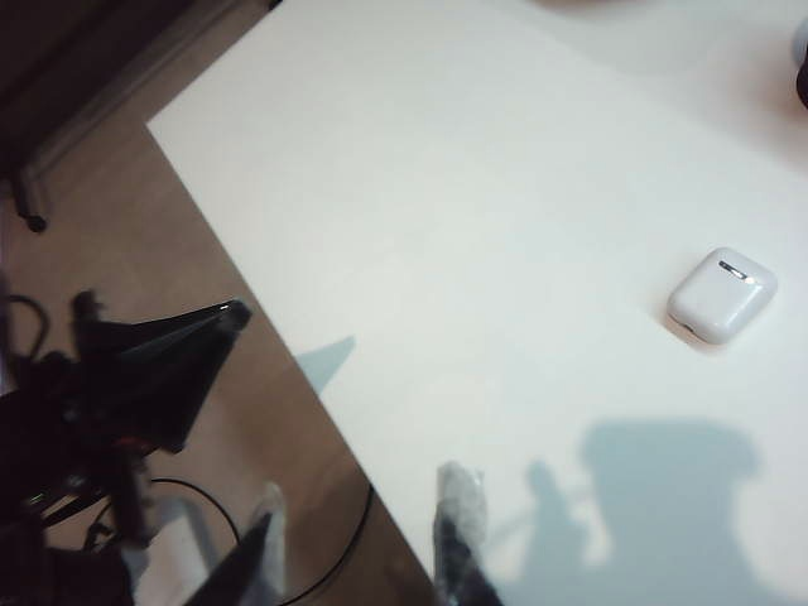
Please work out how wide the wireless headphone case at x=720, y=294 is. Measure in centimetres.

About 5.6 centimetres

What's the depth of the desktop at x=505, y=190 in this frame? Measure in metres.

About 0.462 metres

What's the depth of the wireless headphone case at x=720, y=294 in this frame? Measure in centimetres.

About 33.9 centimetres

